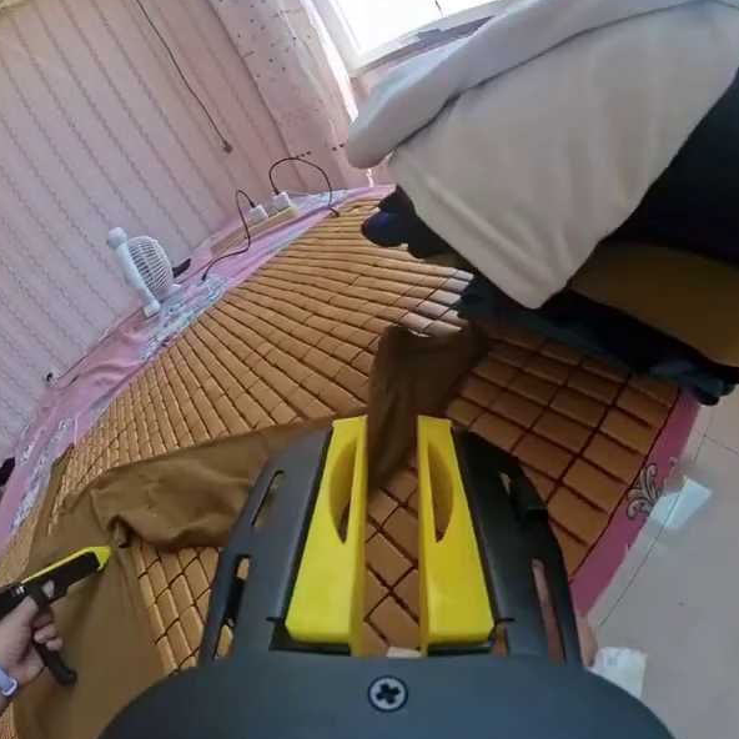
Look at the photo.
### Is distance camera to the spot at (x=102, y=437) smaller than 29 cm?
no

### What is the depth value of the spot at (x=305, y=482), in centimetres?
about 8.7 cm

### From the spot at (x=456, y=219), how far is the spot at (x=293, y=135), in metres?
about 1.889 m

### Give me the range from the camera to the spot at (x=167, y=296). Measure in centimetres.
about 110.6 cm

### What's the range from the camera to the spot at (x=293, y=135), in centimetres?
about 159.1 cm

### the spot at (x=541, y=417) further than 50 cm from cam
no

